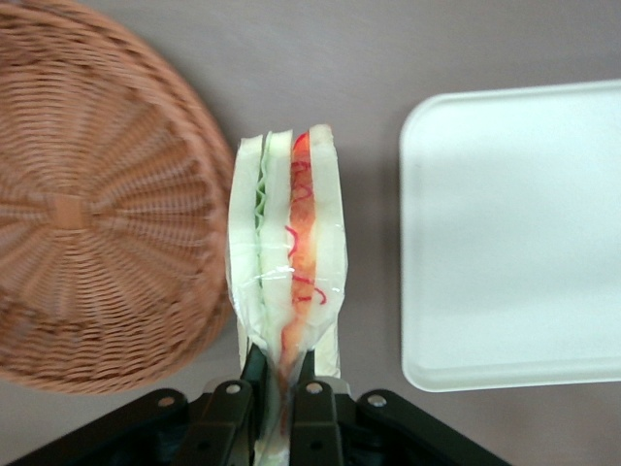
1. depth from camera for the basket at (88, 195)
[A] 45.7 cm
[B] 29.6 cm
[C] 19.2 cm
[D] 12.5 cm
[B]
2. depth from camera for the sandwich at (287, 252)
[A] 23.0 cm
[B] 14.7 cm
[B]
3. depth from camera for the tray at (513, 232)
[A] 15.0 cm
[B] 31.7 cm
[B]
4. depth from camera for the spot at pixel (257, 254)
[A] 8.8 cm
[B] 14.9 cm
[B]
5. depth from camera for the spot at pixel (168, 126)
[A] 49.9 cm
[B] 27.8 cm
[B]
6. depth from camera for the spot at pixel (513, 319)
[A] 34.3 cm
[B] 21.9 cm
[A]
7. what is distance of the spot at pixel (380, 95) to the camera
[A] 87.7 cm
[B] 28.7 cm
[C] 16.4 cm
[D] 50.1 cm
[B]
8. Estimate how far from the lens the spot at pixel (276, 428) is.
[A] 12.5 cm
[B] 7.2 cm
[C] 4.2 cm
[A]
